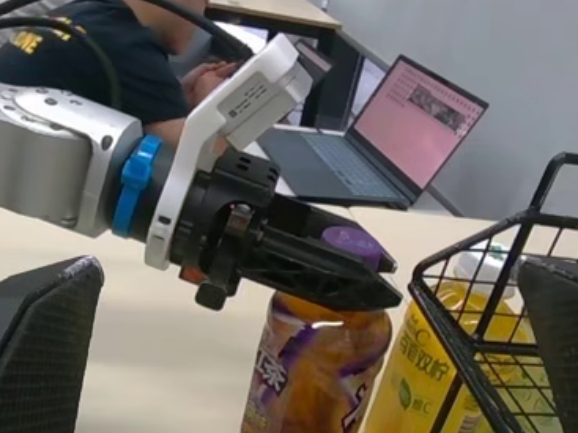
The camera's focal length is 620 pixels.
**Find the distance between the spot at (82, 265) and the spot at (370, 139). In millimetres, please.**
1153mm

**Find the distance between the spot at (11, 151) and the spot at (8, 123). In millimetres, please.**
13mm

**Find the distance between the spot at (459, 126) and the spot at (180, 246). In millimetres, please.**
864mm

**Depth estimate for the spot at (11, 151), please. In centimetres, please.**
26.2cm

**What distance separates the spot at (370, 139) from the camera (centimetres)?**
121.9cm

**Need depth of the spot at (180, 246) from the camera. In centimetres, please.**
27.6cm

